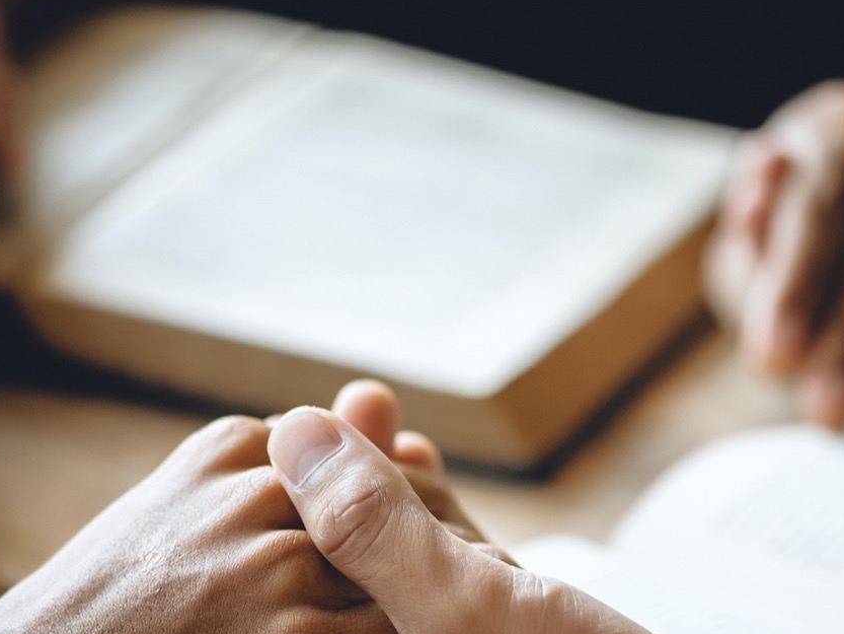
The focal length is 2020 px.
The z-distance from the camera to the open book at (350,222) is 624 millimetres.
